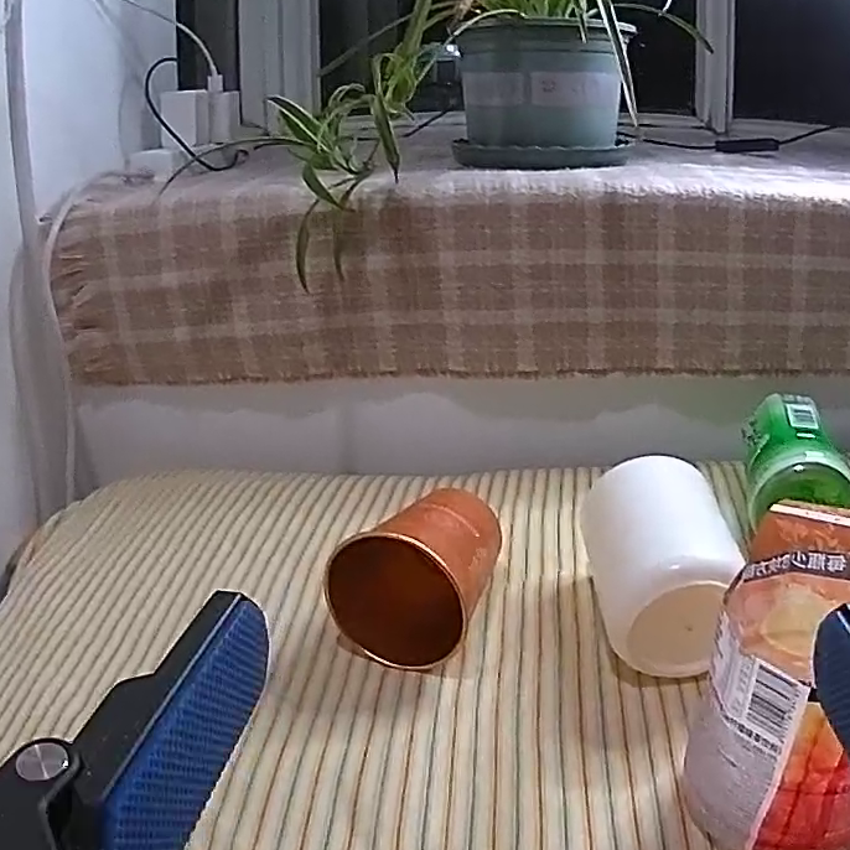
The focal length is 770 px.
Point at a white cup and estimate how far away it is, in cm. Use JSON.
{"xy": [664, 554], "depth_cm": 31.7}
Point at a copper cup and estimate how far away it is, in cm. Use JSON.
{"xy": [403, 587], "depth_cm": 37.5}
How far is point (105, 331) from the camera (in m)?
0.485
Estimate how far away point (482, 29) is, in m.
0.519
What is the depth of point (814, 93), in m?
1.160
